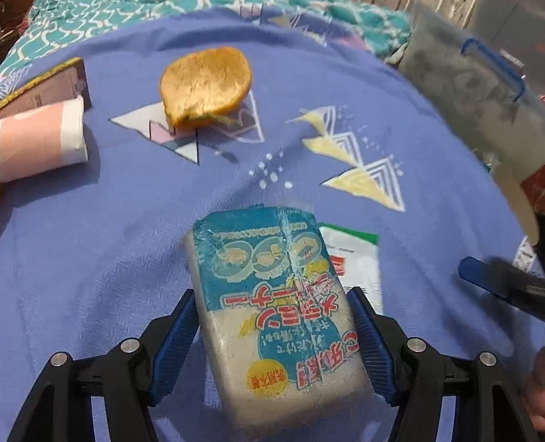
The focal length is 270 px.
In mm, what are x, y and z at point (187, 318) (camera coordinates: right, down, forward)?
(-34, 38, 95)

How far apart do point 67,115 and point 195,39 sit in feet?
0.953

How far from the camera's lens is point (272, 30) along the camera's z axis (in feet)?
1.240

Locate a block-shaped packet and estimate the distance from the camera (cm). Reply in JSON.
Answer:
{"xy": [271, 306], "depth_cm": 9.7}

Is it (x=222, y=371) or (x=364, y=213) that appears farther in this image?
(x=364, y=213)

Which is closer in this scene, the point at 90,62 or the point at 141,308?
the point at 141,308

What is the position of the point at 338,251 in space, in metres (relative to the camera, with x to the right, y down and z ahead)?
(0.044, 0.020, 0.173)

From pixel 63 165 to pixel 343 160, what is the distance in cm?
23.2

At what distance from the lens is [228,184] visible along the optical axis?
7.26 inches

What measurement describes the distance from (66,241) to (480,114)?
2.188ft

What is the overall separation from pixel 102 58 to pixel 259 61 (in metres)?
0.238

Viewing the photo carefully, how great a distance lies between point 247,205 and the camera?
7.05 inches

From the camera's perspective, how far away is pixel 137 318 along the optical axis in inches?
4.79

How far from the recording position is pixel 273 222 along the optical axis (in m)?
0.124

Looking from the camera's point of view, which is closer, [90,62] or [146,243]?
[146,243]

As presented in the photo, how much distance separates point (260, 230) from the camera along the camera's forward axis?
0.394 ft

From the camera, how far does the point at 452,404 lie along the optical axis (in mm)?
124

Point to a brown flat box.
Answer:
(49, 87)

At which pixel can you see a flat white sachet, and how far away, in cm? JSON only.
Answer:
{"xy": [357, 263], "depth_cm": 17.1}

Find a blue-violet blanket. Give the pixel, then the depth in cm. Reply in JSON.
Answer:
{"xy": [66, 267], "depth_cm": 12.5}

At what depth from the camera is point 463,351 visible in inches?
5.86
